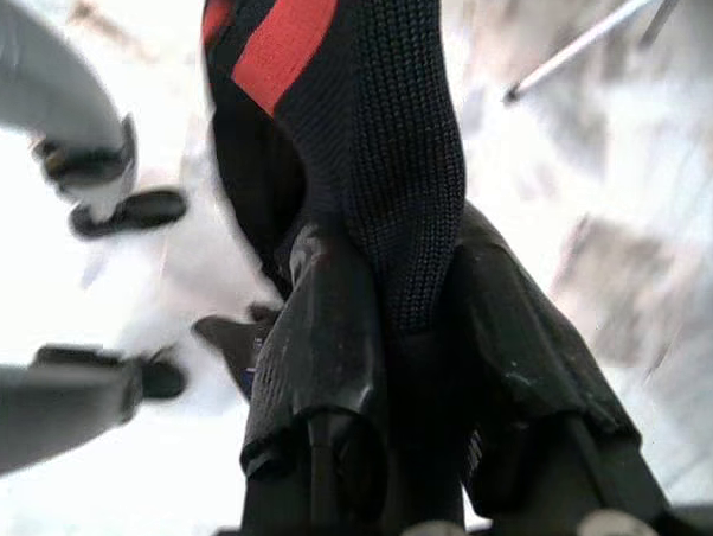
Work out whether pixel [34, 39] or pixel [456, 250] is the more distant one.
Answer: pixel [34, 39]
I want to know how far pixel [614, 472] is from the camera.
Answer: 6.6 cm
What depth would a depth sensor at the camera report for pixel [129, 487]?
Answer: 75.7 cm
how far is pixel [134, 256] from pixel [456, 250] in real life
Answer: 83.5 cm
